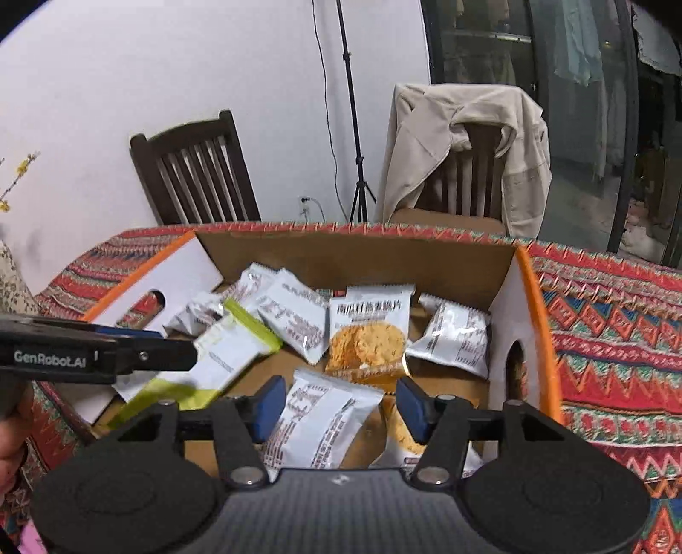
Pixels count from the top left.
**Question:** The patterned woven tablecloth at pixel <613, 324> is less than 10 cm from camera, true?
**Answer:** no

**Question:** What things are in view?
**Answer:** An open box of packaged snacks, a patterned tablecloth, two wooden chairs, a light-coloured garment, a black stand and a black gripper are in view.

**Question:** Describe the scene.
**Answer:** A black gripper is in front of an open box holding several wrapped snacks, on a table with a colourful patterned cloth. Behind the table are two dark wooden chairs, one with a beige garment draped over it. A white wall, a thin black stand and glass doors with clothes behind them are in the background.

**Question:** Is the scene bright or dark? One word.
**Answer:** Bright

